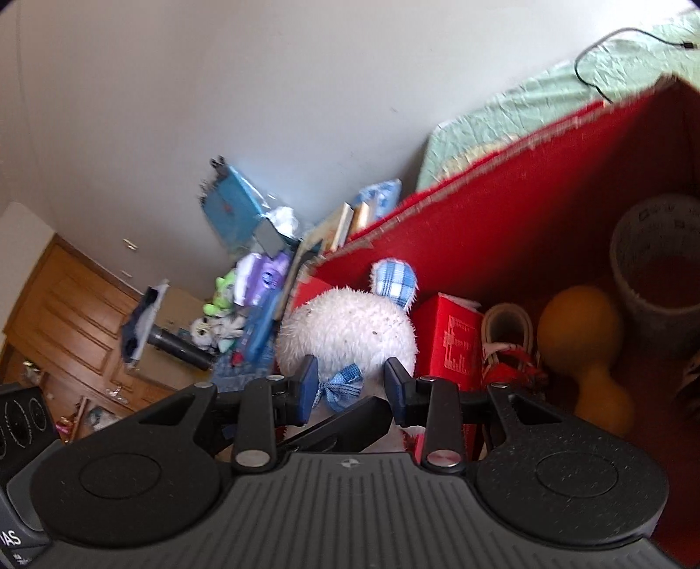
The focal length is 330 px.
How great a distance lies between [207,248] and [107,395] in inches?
66.05

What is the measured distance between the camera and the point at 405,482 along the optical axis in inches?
1.96

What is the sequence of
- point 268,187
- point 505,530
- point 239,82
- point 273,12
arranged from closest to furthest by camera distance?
point 505,530, point 273,12, point 239,82, point 268,187

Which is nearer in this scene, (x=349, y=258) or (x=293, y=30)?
(x=349, y=258)

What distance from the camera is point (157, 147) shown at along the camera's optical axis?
0.755 m

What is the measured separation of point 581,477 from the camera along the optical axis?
4.2cm

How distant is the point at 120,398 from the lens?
6.032 ft

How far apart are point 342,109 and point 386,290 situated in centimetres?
47.4

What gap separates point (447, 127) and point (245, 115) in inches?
16.72

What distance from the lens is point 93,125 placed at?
0.715 metres

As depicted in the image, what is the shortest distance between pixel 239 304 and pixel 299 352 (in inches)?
23.72

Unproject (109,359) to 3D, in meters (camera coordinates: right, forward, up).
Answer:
(-1.775, 1.852, -0.556)

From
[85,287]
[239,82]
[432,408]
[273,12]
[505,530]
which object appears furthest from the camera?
[85,287]

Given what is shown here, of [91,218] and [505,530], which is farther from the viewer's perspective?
[91,218]

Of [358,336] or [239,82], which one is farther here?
[239,82]

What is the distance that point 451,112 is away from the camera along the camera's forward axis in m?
0.497

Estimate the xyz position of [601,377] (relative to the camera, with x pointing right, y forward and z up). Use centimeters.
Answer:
(12.7, 12.5, -4.8)

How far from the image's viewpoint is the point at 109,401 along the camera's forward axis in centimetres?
177.6

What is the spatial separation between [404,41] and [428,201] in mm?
413

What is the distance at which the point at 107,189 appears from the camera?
1011 mm

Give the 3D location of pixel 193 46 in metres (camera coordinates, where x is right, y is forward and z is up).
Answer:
(-0.327, 0.478, 0.488)

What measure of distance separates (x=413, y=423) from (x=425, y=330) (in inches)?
5.24

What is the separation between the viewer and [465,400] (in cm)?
8.5
